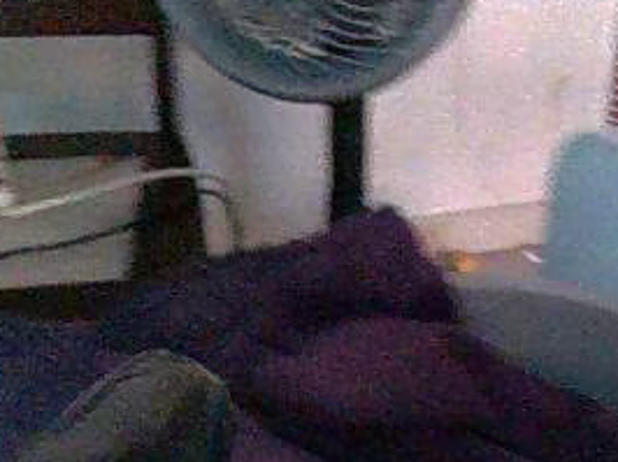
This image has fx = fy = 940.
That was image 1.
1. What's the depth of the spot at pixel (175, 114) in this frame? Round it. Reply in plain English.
The depth of the spot at pixel (175, 114) is 1.15 m.
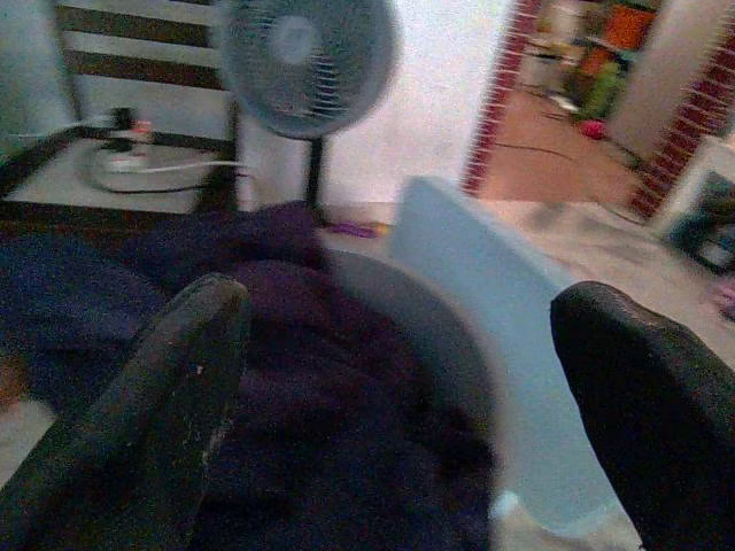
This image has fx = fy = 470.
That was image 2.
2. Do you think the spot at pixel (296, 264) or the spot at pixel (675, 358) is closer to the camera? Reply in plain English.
Out of the spot at pixel (296, 264) and the spot at pixel (675, 358), closest to the camera is the spot at pixel (675, 358).
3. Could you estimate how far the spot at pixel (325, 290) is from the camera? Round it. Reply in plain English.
The depth of the spot at pixel (325, 290) is 0.44 m.
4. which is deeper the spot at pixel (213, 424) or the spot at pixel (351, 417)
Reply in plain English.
Given the spot at pixel (213, 424) and the spot at pixel (351, 417), the farther one from the lens is the spot at pixel (351, 417).
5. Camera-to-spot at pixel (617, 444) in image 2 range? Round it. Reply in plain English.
The depth of the spot at pixel (617, 444) in image 2 is 0.08 m.
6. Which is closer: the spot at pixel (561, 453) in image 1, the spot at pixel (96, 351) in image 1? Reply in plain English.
The spot at pixel (561, 453) in image 1 and the spot at pixel (96, 351) in image 1 differ in depth, and the closer of them is the spot at pixel (96, 351) in image 1.
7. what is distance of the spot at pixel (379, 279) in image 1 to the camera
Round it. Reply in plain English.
The spot at pixel (379, 279) in image 1 appears at a camera distance of 0.50 m.
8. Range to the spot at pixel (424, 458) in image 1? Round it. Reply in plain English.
The z-distance from the camera to the spot at pixel (424, 458) in image 1 is 0.42 m.
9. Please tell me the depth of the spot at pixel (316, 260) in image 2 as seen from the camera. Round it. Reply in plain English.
Measured from the camera, the spot at pixel (316, 260) in image 2 is 0.47 m away.
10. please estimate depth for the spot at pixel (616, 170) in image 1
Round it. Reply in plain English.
From where the picture was taken, the spot at pixel (616, 170) in image 1 is about 0.57 m away.
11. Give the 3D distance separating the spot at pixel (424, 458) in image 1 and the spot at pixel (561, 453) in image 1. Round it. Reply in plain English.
The segment joining the spot at pixel (424, 458) in image 1 and the spot at pixel (561, 453) in image 1 has a length of 0.08 m.
